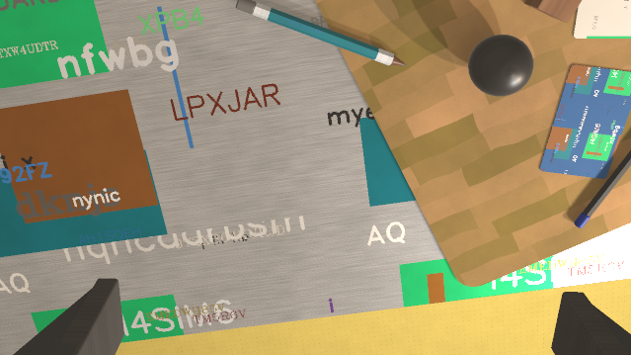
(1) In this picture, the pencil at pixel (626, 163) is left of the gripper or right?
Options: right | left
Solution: right
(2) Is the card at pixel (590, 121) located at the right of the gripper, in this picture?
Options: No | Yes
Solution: Yes
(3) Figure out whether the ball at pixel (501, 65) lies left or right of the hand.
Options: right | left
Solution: right
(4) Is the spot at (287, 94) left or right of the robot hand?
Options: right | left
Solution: left
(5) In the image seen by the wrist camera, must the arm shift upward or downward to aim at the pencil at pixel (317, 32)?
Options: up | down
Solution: up
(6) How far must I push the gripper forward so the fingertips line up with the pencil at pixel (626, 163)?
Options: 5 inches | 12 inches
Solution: 12 inches
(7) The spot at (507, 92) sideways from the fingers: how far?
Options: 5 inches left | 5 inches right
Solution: 5 inches right
